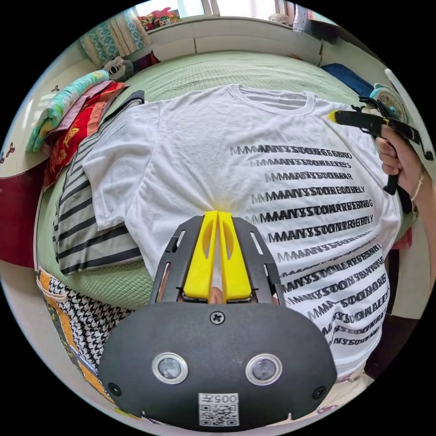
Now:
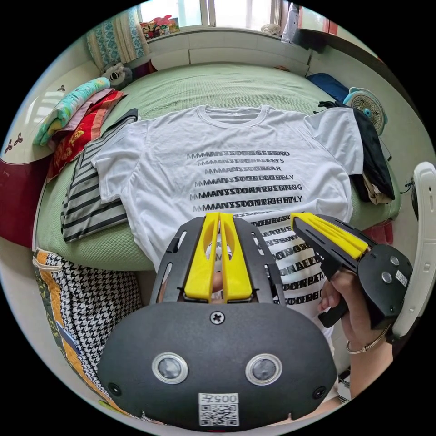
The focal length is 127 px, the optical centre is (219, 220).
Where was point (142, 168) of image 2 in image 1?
[158, 171]
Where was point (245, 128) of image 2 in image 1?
[299, 116]
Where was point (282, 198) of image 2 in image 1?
[360, 219]
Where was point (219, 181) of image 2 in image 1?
[290, 194]
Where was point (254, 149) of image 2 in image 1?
[318, 147]
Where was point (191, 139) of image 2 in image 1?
[231, 124]
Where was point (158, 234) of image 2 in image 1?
hidden
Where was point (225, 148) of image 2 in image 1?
[284, 141]
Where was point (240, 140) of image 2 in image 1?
[298, 132]
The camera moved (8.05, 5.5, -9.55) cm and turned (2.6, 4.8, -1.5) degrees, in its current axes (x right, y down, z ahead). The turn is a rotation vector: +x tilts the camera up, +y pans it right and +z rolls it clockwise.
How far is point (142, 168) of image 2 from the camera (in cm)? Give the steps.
In image 1: (158, 171)
Lens distortion: too large to triangulate
Estimated depth ≈ 25.7 cm
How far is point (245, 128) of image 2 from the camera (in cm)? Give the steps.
In image 1: (299, 116)
Lens distortion: too large to triangulate
Estimated depth ≈ 29.4 cm
